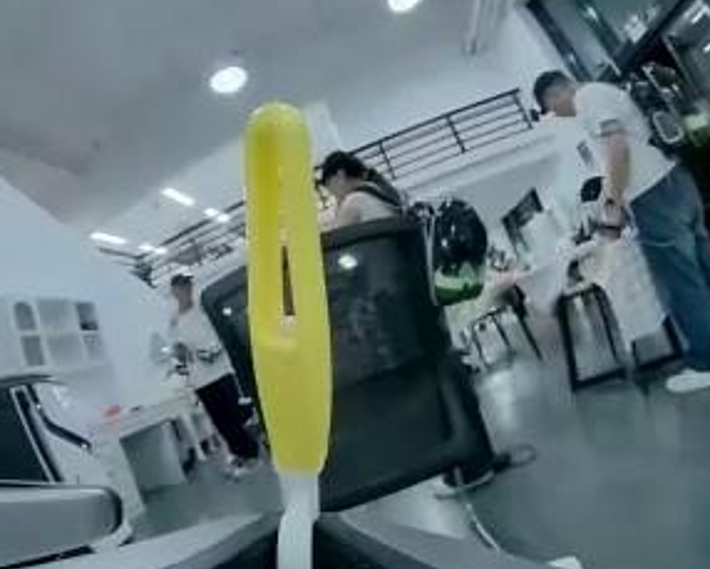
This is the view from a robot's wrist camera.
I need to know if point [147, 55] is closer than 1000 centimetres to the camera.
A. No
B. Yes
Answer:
B
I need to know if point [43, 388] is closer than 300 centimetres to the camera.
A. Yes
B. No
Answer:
A
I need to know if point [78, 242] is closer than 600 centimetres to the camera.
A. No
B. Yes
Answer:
B
